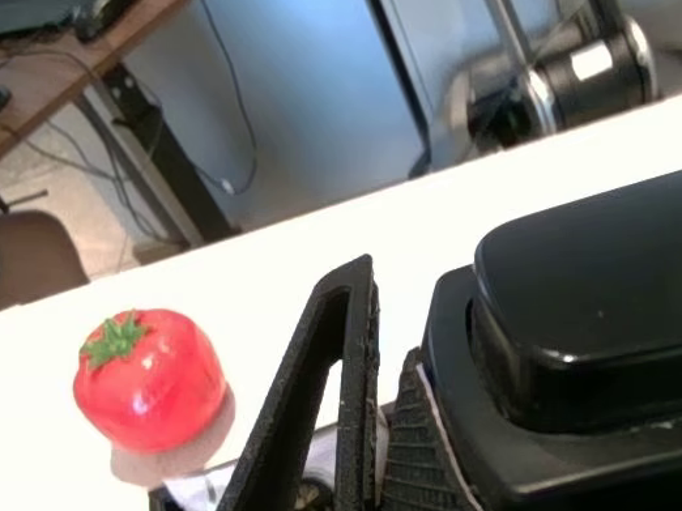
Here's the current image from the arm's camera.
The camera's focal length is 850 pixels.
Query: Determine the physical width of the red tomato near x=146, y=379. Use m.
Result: The red tomato near x=146, y=379 is approximately 0.081m in width.
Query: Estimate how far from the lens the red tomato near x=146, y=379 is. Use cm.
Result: From the viewpoint of this photo, the red tomato near x=146, y=379 is 43.0cm away.
